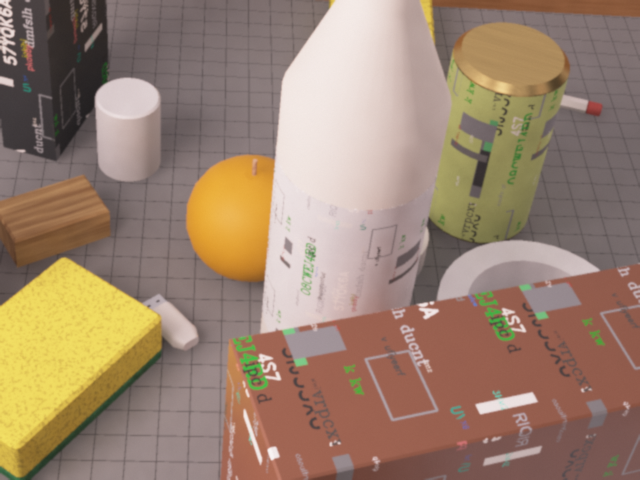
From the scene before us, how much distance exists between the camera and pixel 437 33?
91.9 centimetres

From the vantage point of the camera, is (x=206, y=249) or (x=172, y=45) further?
(x=172, y=45)

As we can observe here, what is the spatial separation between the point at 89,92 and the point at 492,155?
0.268m

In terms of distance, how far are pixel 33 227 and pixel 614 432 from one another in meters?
0.394

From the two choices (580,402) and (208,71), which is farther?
(208,71)

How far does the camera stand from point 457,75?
0.697 m

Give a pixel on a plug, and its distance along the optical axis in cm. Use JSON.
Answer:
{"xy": [173, 324], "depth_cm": 68.5}

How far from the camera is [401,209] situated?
565mm

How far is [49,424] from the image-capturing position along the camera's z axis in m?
0.608

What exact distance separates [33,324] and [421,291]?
0.225 m

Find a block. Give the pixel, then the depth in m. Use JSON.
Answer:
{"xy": [52, 220], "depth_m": 0.715}

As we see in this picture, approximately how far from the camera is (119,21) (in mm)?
894

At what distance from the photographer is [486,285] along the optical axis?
2.396 ft

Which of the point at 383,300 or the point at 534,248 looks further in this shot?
the point at 534,248

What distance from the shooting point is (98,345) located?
0.640m

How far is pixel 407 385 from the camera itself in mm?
413

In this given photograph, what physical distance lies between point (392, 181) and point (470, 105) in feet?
0.538

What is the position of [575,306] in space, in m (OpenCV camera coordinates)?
(0.091, 0.024, 0.446)

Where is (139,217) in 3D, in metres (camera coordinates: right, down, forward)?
(-0.109, -0.014, 0.756)
